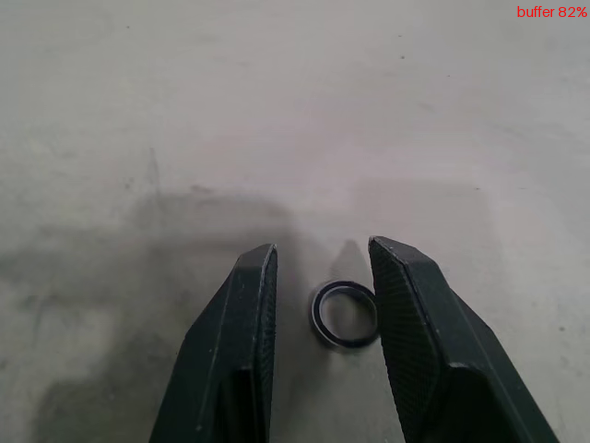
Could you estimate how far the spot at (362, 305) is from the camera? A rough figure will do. 11 centimetres
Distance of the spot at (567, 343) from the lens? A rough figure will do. 11 centimetres
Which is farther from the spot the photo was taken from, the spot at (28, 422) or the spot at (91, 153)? the spot at (91, 153)
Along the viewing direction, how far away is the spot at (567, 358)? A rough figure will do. 10 centimetres
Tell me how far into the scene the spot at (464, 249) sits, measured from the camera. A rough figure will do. 12 centimetres
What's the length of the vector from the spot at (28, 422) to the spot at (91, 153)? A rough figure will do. 9 centimetres
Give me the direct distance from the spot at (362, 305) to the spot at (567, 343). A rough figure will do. 6 centimetres
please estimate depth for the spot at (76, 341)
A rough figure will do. 9 centimetres
